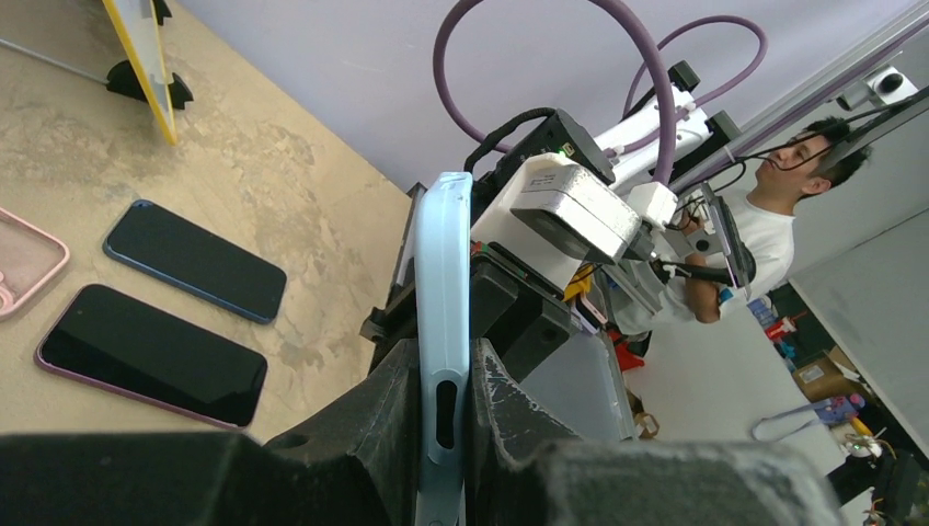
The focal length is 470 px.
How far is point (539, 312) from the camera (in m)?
0.221
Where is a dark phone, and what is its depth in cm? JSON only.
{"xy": [117, 344], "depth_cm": 32.9}
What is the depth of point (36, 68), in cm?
41.3
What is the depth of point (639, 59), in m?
0.682
